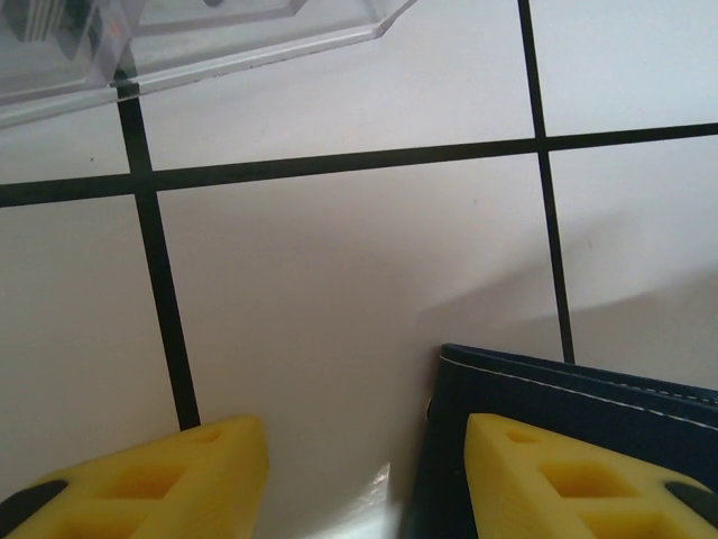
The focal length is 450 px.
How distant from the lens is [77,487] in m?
0.062

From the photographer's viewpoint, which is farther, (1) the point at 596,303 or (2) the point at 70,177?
(1) the point at 596,303

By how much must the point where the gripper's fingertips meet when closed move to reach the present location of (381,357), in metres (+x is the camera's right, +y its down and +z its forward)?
(0.004, -0.014, 0.010)

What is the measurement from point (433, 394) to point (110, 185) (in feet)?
0.268

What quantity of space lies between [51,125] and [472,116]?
0.092 m

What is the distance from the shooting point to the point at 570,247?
0.125 metres

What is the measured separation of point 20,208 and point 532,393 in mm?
105

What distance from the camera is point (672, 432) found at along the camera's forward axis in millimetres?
80

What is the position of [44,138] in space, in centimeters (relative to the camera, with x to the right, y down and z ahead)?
(-5.6, -2.4, 7.9)

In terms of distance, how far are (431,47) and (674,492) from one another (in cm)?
10.0

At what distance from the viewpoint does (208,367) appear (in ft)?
0.295

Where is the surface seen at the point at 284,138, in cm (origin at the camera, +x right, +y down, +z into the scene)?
(-1.6, -2.9, 9.5)

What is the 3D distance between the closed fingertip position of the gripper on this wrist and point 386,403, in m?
0.013

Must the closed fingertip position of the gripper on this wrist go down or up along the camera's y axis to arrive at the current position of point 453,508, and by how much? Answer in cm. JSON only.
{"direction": "down", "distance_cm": 1.7}

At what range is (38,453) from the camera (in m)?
0.079

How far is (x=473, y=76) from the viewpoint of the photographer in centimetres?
11.2

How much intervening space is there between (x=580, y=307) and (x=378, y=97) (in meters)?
0.081

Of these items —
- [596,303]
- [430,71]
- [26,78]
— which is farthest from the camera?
[596,303]

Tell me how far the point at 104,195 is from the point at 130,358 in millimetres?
31

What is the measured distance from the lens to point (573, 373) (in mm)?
92

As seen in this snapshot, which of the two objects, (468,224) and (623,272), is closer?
(468,224)

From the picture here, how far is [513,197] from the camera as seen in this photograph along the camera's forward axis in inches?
4.61

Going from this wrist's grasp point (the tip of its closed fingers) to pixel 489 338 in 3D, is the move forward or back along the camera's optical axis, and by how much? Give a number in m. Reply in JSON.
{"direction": "forward", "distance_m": 0.021}

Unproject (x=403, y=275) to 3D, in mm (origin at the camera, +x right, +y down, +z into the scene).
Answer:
(11, 1, 106)

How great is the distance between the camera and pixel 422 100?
4.21 inches

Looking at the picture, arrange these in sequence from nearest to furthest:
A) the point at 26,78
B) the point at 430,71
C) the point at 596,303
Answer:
the point at 26,78
the point at 430,71
the point at 596,303
